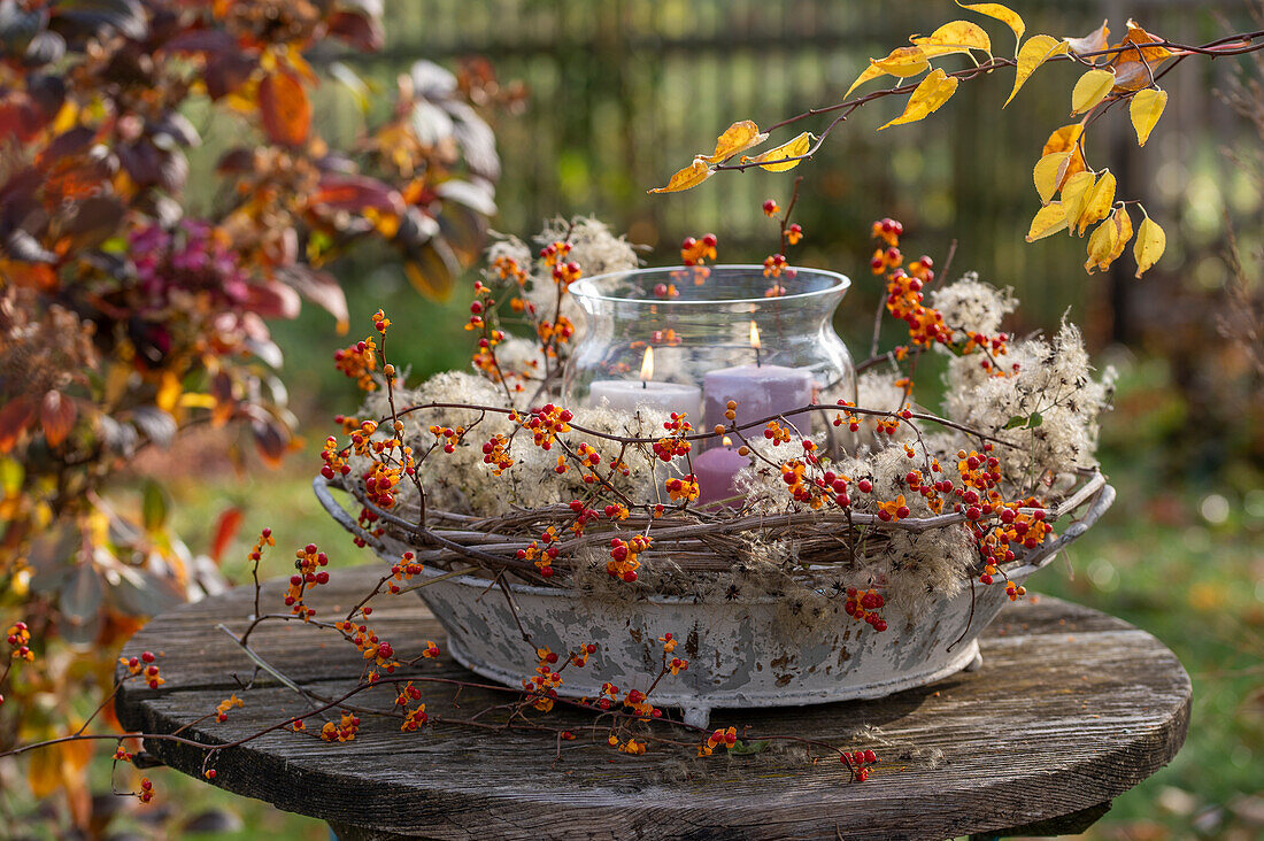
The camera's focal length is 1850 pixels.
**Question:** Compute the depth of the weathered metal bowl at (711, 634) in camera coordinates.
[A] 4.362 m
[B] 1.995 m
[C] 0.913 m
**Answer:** C

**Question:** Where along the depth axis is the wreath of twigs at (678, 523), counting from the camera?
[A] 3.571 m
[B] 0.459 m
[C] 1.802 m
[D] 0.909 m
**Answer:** D

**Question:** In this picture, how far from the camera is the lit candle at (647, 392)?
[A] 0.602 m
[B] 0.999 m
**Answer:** B

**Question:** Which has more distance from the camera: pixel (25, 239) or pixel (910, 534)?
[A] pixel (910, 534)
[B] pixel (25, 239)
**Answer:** B

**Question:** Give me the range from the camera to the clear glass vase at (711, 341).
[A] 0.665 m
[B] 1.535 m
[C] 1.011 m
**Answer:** C

